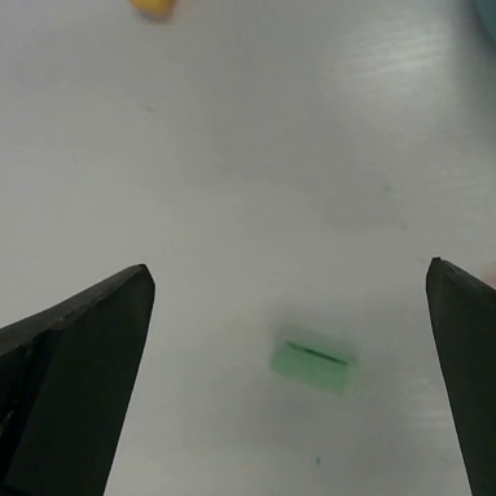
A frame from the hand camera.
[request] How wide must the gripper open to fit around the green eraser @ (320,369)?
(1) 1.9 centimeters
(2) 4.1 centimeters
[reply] (1)
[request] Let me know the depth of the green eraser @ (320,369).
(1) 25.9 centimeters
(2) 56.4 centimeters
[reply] (1)
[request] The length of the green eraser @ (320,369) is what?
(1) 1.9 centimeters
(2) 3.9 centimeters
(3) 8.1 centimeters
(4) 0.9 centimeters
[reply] (2)
